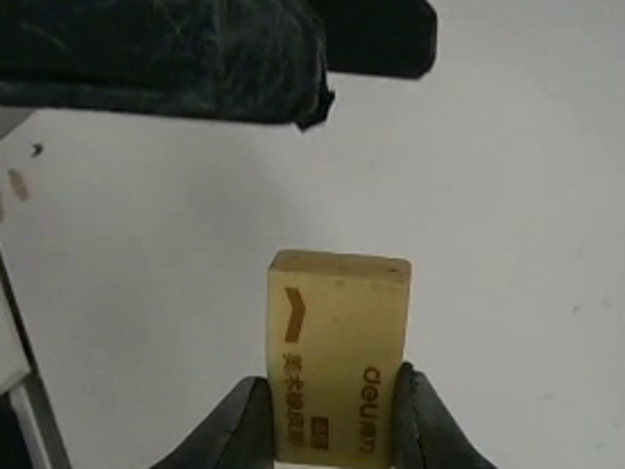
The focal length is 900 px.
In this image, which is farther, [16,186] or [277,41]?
[16,186]

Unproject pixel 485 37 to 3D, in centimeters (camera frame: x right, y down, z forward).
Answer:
(8.7, -9.8, 44.7)

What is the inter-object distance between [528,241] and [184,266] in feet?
0.599

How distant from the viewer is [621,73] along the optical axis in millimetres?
402

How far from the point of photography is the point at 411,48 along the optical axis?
6.81 inches

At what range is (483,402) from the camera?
36.6 cm

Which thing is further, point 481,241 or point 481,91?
point 481,91

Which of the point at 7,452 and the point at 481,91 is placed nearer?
the point at 481,91

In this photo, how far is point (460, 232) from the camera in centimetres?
40.6

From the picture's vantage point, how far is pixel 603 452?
33.5 cm

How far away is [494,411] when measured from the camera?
363mm

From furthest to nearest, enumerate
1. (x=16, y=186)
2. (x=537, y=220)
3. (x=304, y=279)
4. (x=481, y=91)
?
(x=16, y=186)
(x=481, y=91)
(x=537, y=220)
(x=304, y=279)

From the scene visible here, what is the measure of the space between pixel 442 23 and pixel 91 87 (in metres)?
0.373

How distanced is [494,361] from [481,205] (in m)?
0.075

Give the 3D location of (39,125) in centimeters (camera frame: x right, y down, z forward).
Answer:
(-17.1, -6.8, 57.7)

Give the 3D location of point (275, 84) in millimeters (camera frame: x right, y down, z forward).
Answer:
(-4, -18, 108)

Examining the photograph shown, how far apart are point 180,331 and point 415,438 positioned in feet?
1.167

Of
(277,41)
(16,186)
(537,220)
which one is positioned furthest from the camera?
(16,186)

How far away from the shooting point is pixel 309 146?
46.8 centimetres

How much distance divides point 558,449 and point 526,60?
0.620ft

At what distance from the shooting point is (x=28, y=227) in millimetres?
541

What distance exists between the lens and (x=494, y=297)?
1.261ft
